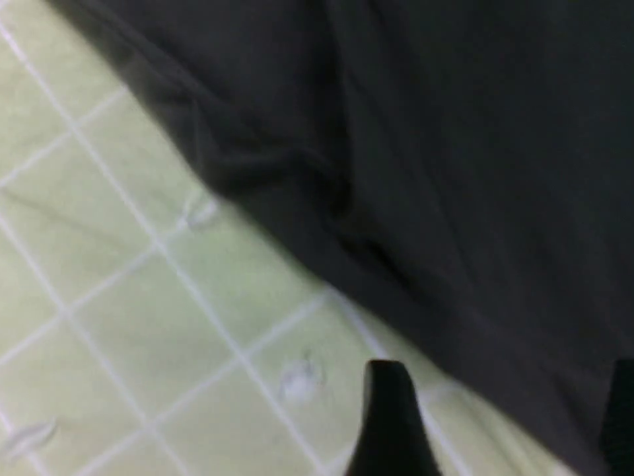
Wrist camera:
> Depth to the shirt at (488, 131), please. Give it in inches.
8.3
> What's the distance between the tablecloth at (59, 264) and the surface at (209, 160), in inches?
2.5
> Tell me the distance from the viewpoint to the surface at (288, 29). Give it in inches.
8.2
